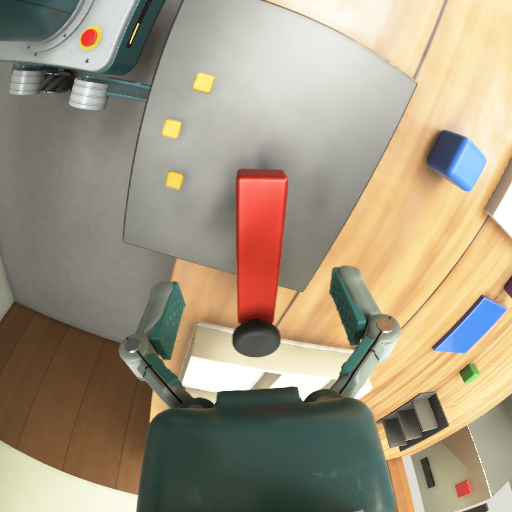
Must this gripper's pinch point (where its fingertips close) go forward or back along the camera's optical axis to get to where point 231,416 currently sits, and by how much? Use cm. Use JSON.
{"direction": "back", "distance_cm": 6.7}

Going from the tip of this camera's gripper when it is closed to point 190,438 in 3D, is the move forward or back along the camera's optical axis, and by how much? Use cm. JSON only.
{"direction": "back", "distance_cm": 7.3}

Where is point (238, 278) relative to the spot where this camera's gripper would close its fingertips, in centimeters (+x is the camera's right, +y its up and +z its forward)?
(-0.9, 0.2, 1.2)

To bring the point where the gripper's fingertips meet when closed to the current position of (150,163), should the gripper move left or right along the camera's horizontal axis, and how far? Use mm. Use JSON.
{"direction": "left", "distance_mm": 61}

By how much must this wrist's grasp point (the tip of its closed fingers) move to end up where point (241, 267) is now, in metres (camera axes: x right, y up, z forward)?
(-0.007, 0.008, 0.008)

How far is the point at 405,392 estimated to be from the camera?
364 mm

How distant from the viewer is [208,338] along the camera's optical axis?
20.9 centimetres

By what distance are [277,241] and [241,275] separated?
26 mm

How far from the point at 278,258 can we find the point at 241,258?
1.8 centimetres

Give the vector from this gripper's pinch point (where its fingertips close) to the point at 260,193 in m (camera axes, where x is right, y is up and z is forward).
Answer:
(0.002, 0.040, -0.013)

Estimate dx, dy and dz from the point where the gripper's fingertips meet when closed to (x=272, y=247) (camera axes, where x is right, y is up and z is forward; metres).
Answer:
(0.008, 0.018, 0.002)

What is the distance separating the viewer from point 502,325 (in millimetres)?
282

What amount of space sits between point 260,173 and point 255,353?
99 mm

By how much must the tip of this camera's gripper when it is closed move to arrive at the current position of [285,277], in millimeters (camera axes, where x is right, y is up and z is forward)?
(22, -2, 67)

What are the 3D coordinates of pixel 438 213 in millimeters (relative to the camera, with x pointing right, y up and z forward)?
(143, 33, 168)

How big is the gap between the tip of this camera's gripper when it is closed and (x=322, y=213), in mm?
70

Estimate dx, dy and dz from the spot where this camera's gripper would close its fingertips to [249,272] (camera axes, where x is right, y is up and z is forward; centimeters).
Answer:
(-0.3, 0.6, 1.0)

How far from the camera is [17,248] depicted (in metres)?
1.015

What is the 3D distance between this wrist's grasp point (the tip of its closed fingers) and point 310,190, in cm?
6.9

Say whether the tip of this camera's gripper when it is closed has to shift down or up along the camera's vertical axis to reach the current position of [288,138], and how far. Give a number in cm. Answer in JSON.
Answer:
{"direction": "up", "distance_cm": 7.8}
